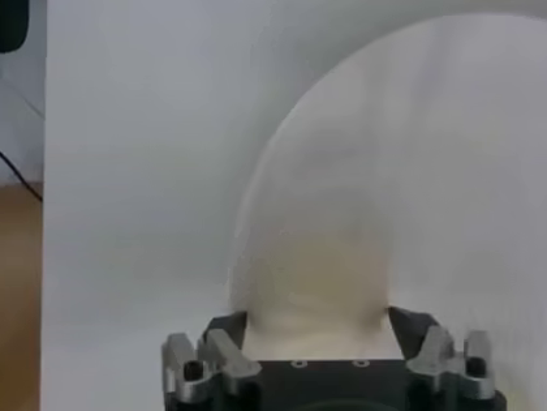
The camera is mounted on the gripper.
the spot at pixel column 44, row 311 z-depth ... 250 mm.
depth at the bun at pixel column 317, row 289 ... 249 mm.
the spot at pixel column 74, row 35 distance from viewpoint ... 252 mm.
the spot at pixel column 545, row 392 depth ... 261 mm.
depth at the spot at pixel column 222, row 41 ... 256 mm.
the spot at pixel column 104, row 142 distance from lens ... 252 mm.
